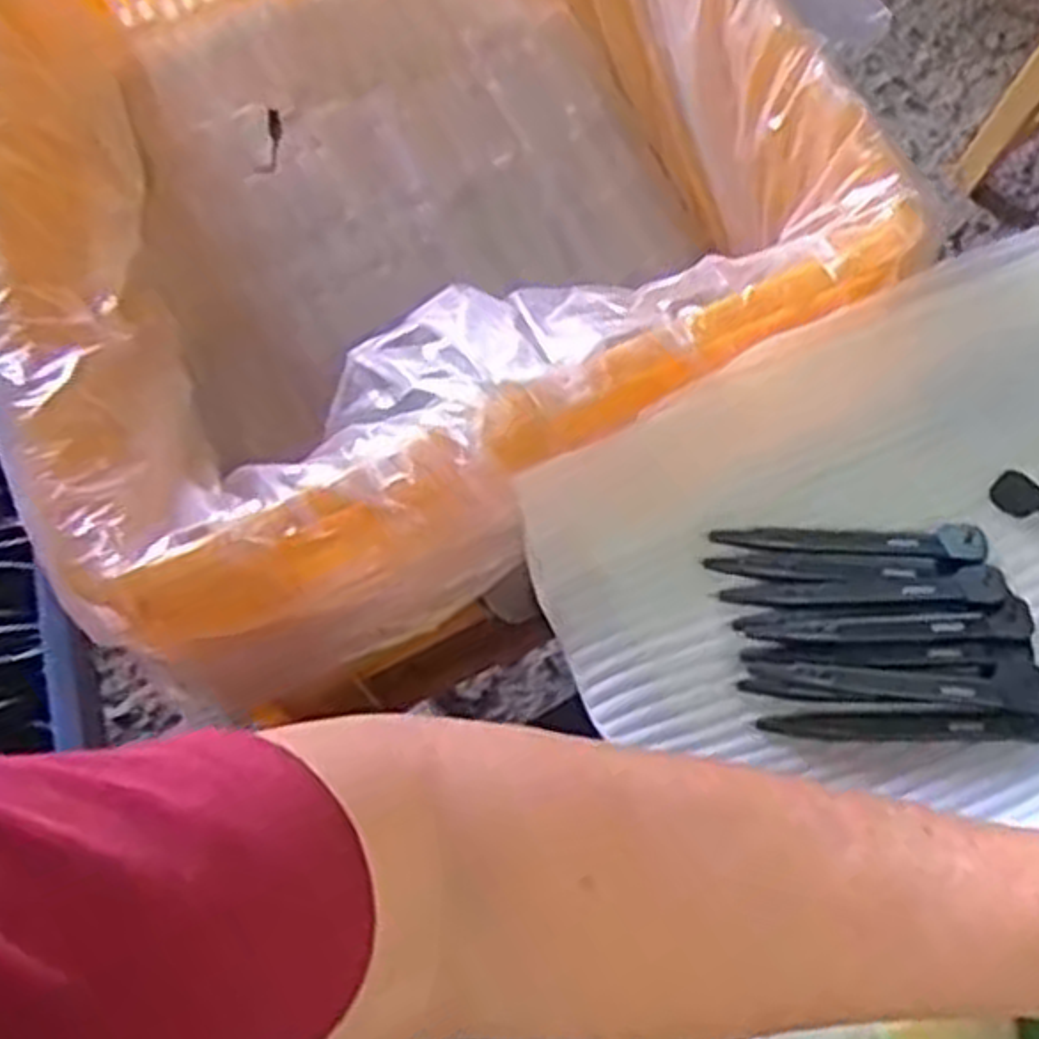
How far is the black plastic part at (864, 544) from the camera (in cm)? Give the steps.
Edge pixels: (711, 544), (988, 544)
Physical size ~ 10.2 cm
Size in pixels = 988 - 711 = 277 px
Focal length ~ 1250 px
Depth = focal length * physical size / size in pixels = 1250 * 10.2 / 277 = 46.0 cm
